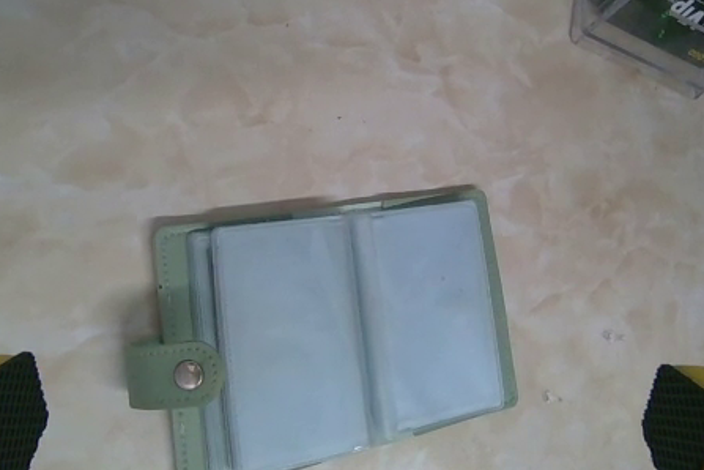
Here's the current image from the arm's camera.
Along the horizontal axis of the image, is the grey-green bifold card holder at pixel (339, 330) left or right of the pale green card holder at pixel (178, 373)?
right
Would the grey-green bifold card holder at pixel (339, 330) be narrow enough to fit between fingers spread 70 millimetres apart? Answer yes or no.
No
